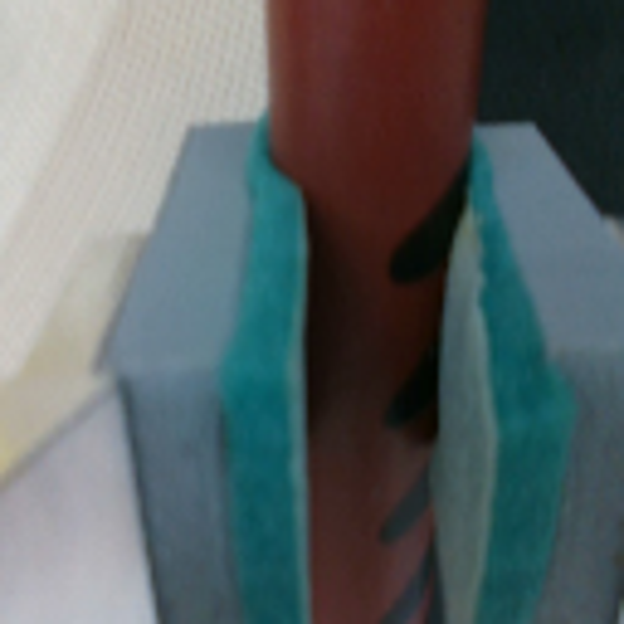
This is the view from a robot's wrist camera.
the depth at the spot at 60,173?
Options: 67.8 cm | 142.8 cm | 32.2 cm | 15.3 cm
15.3 cm

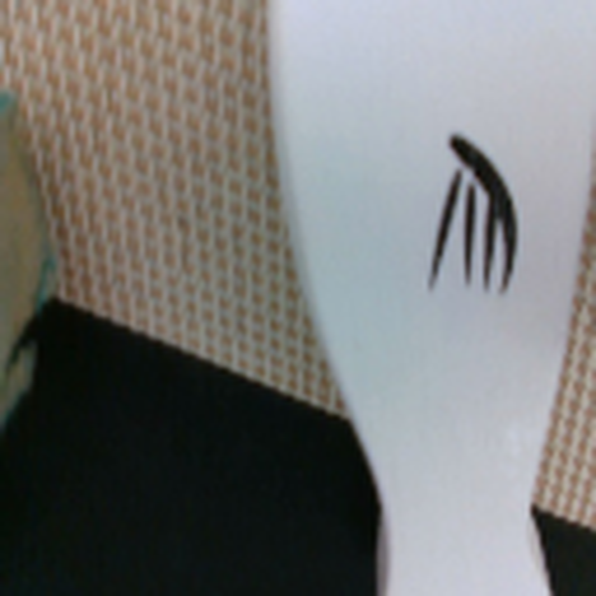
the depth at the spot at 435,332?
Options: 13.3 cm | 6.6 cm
6.6 cm

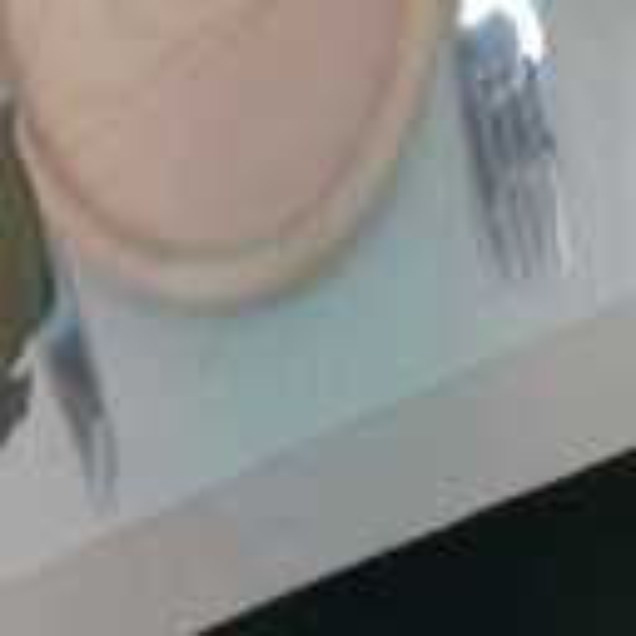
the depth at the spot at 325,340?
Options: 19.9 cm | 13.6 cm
19.9 cm

